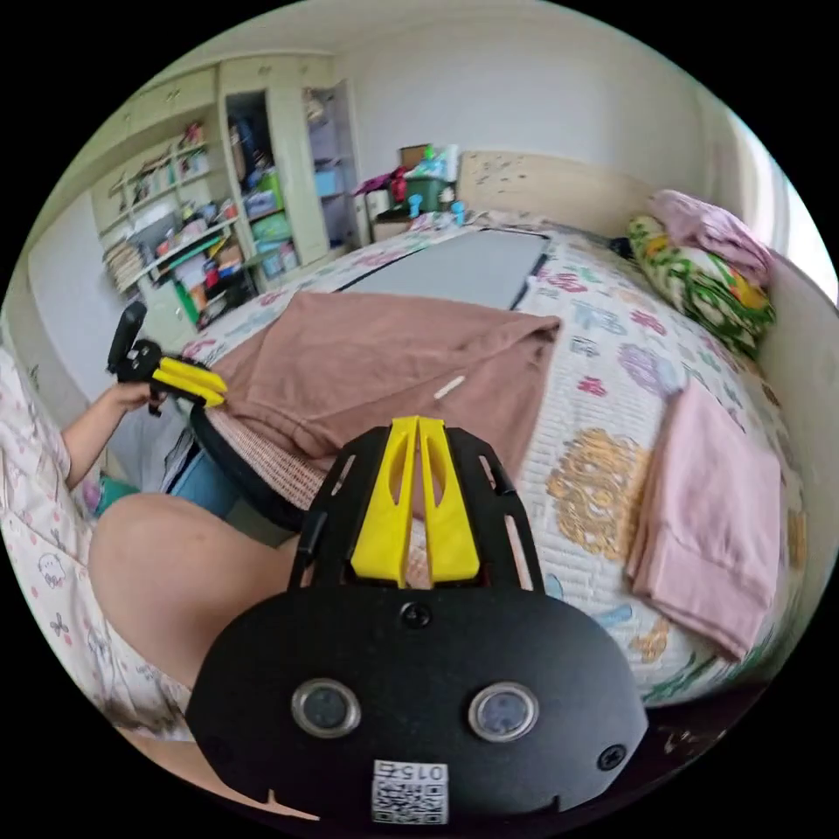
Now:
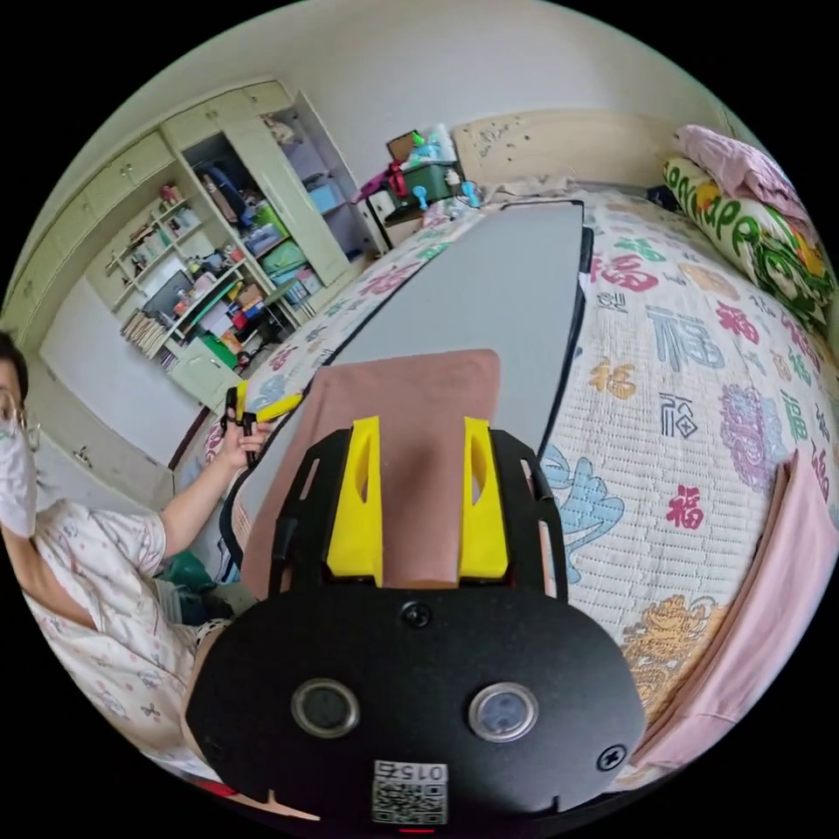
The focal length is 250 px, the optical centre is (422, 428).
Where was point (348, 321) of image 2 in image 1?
[341, 278]
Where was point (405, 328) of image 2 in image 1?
[395, 284]
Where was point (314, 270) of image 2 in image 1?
[295, 248]
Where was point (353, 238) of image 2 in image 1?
[338, 228]
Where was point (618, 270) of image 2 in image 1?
[559, 279]
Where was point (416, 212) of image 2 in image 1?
[405, 217]
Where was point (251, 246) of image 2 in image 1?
[247, 207]
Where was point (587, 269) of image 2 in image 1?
[535, 274]
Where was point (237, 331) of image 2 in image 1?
[206, 288]
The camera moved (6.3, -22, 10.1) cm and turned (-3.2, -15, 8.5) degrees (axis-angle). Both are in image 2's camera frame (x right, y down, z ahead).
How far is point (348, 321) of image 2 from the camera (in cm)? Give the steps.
In image 1: (341, 278)
Lens distortion: too large to triangulate
Depth ~ 69.4 cm
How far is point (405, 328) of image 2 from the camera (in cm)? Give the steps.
In image 1: (395, 284)
Lens distortion: too large to triangulate
Depth ~ 51.4 cm
